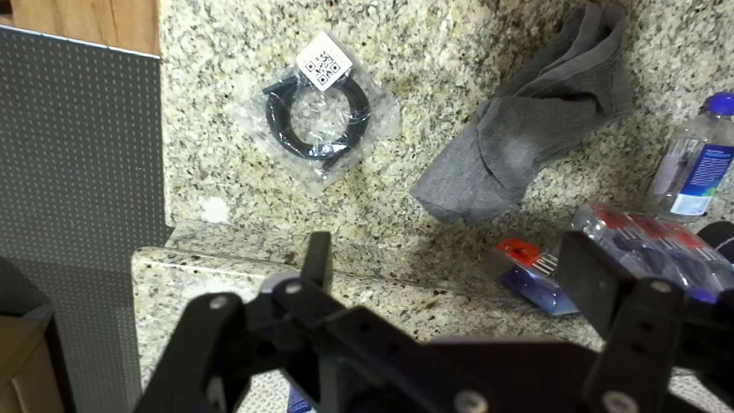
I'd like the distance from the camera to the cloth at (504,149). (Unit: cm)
roughly 51.2cm

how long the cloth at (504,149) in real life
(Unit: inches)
roughly 12.6in

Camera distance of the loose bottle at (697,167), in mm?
roughly 554mm

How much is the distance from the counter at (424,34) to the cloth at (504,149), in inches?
roughly 6.8in

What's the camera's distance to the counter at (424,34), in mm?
roughly 517mm

